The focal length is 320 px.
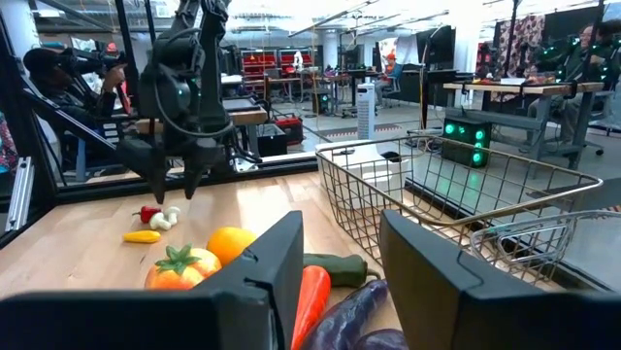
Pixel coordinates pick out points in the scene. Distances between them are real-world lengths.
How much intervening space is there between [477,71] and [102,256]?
13.396 feet

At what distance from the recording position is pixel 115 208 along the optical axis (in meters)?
0.716

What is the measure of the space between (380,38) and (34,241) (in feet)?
17.775

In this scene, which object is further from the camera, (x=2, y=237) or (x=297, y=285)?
(x=2, y=237)

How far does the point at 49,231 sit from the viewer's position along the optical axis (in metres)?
0.612

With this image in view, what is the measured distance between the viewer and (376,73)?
5.029 meters

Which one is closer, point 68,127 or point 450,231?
point 450,231

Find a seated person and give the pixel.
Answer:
[59, 84]

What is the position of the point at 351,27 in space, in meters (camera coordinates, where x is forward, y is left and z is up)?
(5.078, -0.640, 2.380)

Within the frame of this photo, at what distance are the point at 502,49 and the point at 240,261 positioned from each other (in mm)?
4235

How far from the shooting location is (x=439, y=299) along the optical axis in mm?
66

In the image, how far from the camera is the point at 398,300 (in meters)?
0.088

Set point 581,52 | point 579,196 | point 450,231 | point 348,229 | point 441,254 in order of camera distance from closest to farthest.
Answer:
point 441,254 → point 579,196 → point 450,231 → point 348,229 → point 581,52

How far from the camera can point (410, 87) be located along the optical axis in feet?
15.630

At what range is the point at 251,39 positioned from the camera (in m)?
4.890

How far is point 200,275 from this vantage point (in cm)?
34.1

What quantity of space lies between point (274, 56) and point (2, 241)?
4780 millimetres

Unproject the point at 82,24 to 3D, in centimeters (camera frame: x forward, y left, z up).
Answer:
(426.0, 312.7, 205.1)
